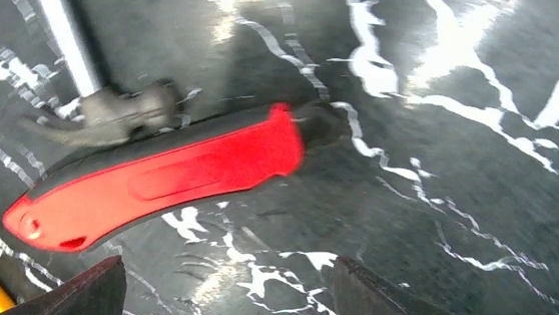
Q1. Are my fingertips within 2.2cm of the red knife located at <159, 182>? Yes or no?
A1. No

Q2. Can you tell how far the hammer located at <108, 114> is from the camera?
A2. About 17.6cm from the camera.

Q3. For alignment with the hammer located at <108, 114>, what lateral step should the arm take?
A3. Maybe 4.2cm to the left.

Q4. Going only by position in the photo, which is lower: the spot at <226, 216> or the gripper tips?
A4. The gripper tips are lower in the photo.

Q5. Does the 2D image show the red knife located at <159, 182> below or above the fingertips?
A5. The red knife located at <159, 182> appears above the fingertips in the 2D image.

